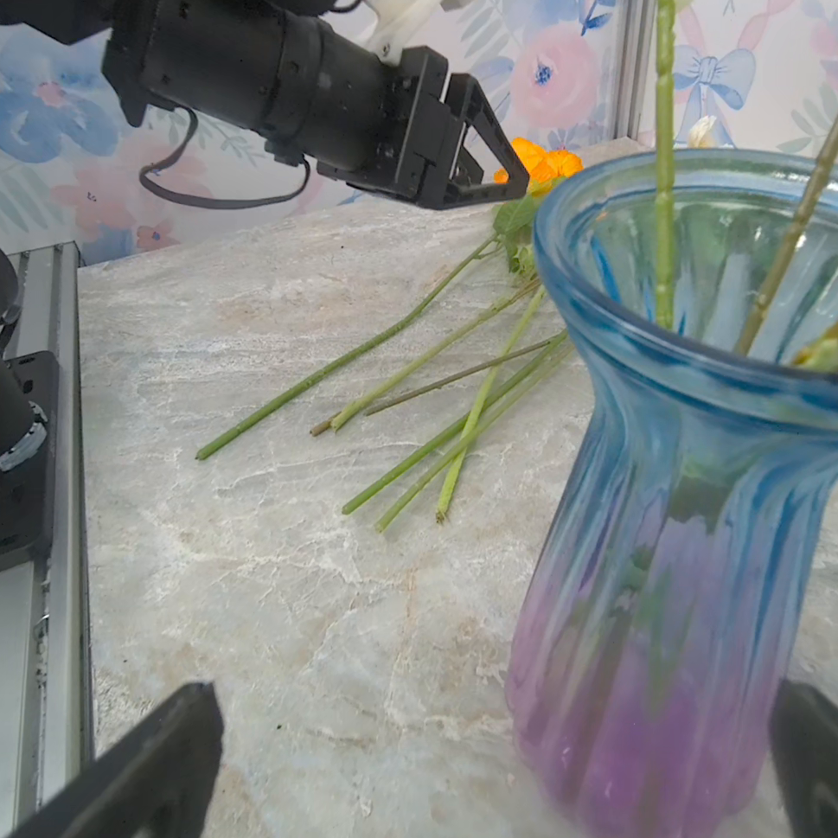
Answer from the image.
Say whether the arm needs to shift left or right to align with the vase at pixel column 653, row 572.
right
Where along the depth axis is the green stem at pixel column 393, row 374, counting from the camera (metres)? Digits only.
0.446
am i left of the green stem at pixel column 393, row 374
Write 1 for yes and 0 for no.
0
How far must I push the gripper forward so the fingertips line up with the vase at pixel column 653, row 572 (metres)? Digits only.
0.056
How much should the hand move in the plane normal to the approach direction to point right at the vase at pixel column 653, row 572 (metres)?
0.044 to the right / 0.026 down
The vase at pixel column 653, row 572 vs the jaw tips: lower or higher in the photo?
higher
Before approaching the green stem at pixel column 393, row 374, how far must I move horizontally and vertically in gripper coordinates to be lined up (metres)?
0.073 to the left / 0.108 down
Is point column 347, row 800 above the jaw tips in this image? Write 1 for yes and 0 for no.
0
